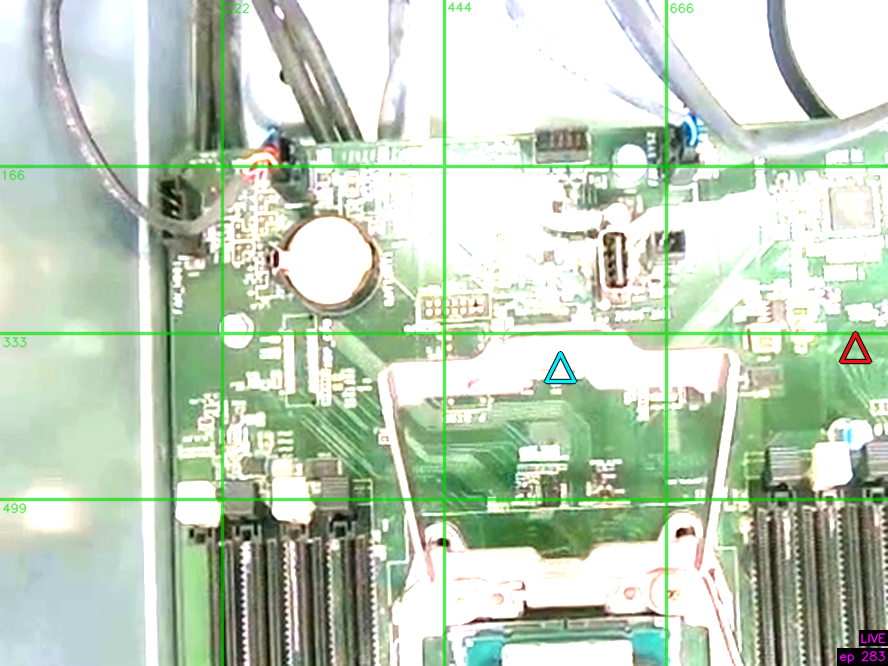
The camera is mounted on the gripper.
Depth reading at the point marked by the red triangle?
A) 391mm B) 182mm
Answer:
B
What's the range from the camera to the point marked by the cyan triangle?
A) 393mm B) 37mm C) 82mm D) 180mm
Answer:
D
